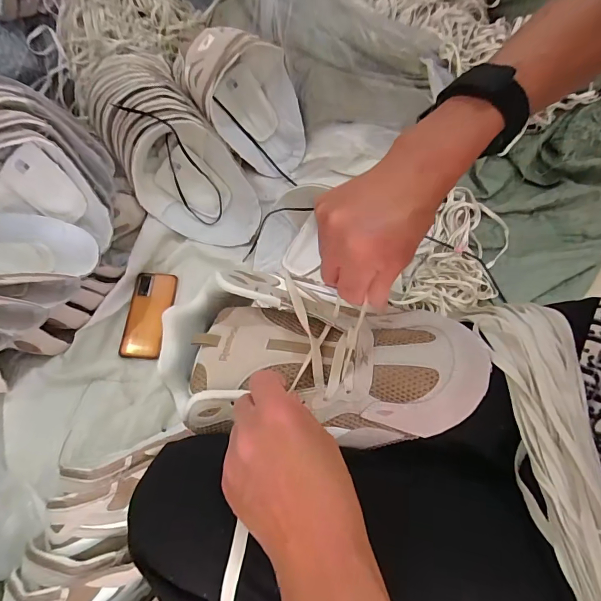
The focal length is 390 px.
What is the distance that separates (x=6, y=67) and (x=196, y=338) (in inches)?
35.83

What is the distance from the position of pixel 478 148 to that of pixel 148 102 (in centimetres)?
63.3

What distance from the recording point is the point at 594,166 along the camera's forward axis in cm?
75.1

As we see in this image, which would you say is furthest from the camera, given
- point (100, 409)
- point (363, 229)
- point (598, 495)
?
point (100, 409)

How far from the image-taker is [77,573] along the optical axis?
1.381 ft

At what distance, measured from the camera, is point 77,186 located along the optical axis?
650mm

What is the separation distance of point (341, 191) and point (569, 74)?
0.168 m

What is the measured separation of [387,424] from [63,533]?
40.1 centimetres

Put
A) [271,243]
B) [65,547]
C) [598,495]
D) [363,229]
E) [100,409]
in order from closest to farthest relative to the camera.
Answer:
1. [363,229]
2. [598,495]
3. [65,547]
4. [100,409]
5. [271,243]

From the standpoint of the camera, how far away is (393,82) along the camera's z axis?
2.489 ft

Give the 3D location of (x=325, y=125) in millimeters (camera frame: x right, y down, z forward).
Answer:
(53, -364, 812)

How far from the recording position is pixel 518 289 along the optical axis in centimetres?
74.4

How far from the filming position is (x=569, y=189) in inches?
29.45

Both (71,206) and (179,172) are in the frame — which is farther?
(179,172)

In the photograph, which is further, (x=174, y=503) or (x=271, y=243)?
(x=271, y=243)

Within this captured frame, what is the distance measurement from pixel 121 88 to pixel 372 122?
493 millimetres

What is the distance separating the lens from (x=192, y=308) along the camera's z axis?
0.362 metres

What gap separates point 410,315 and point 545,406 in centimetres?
11.9

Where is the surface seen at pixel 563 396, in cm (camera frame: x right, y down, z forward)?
(19.6, 7.2, 29.0)

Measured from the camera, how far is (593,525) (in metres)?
0.255

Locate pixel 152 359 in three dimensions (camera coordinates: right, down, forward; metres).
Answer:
(-0.266, 0.105, 0.699)

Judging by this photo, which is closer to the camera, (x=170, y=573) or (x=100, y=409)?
(x=170, y=573)

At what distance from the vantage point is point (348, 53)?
0.719 m
